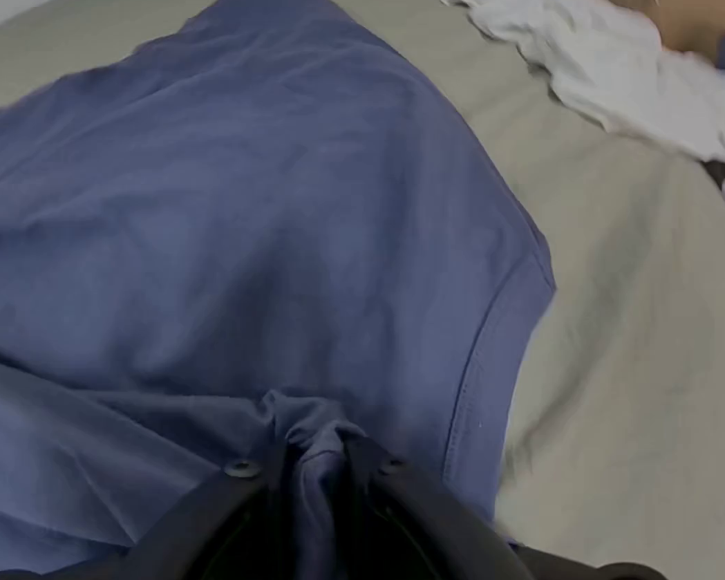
The range from the camera to the surface at (365, 241) is 14.2 centimeters.
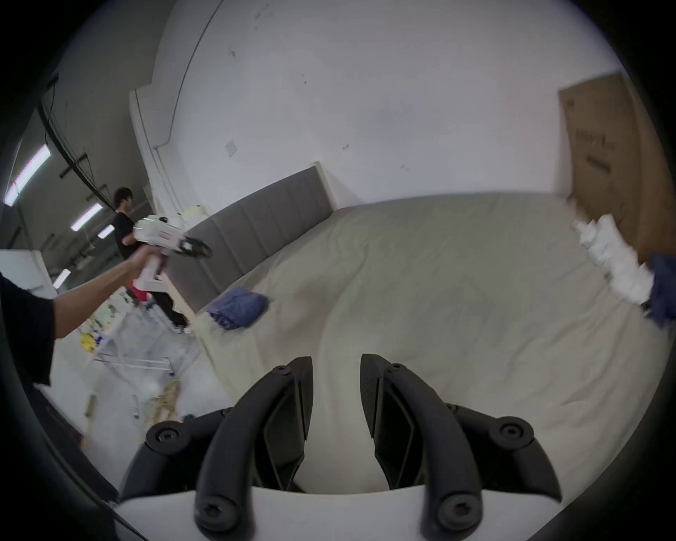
The range from the camera to the surface at (349, 398) is 28.3 centimeters.
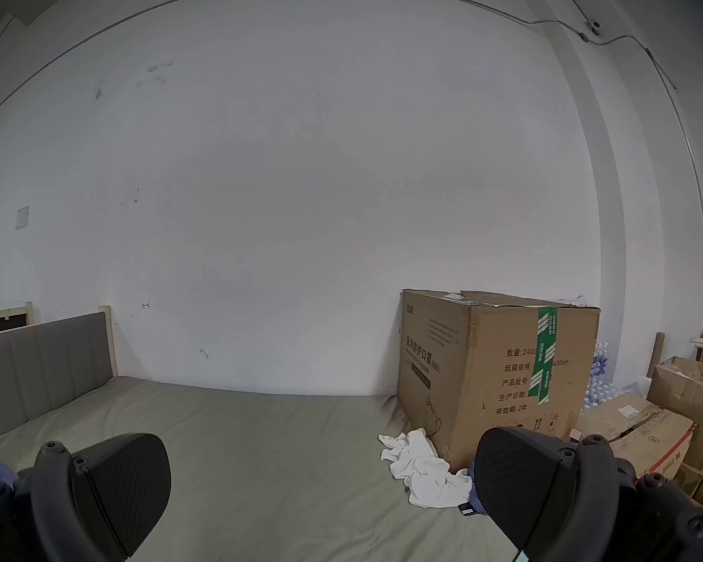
The range from the camera to the surface at (293, 322) is 118.8 centimeters.
